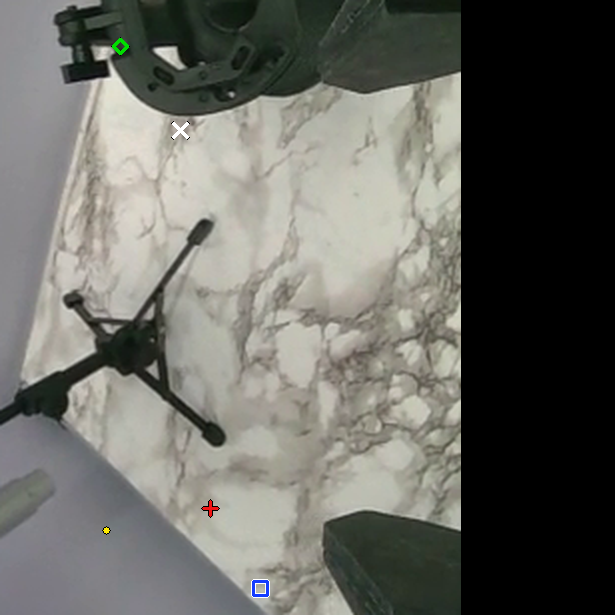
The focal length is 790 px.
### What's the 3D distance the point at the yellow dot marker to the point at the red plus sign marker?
~5.2 inches

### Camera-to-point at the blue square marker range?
~28.7 inches

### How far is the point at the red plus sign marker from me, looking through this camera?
~28.7 inches

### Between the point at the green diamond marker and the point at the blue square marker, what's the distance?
~20.8 inches

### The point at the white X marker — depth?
~23.3 inches

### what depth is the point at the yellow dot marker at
~31.3 inches

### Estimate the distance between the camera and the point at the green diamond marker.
~14.5 inches

